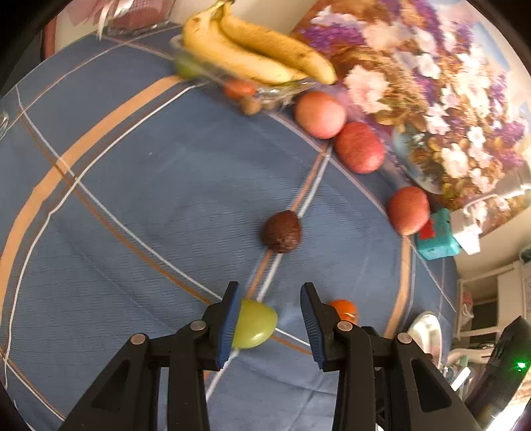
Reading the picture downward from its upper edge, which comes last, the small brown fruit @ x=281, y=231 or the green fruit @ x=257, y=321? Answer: The green fruit
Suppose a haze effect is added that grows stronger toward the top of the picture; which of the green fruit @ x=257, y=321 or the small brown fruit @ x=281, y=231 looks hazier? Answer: The small brown fruit
